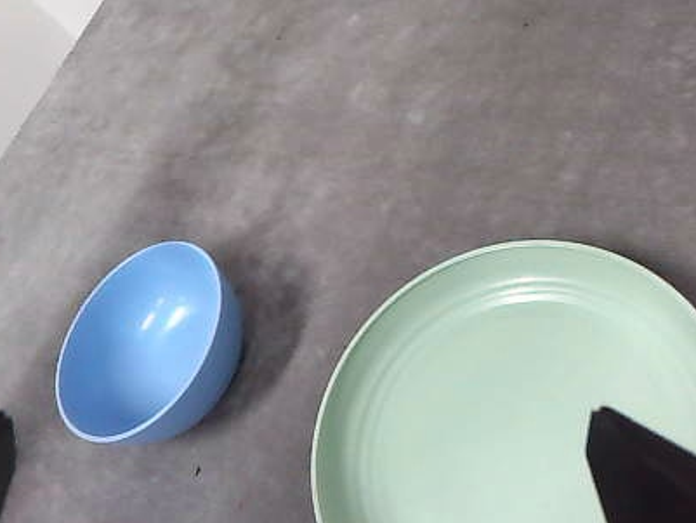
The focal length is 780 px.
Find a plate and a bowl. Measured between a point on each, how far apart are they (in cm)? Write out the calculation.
Plate: pixel (530, 447), depth: about 36.7 cm
Bowl: pixel (150, 339), depth: about 54.0 cm
Difference in the image plane: about 21.3 cm
Depth difference = 54.0 - 36.7 = 17.3 cm
Total distance = sqrt(difference in the image plane^2 + depth difference^2) = sqrt(21.3^2 + 17.3^2) = 27.4 cm
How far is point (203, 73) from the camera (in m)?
0.707
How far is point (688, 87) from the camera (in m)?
0.420
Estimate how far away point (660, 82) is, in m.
0.432
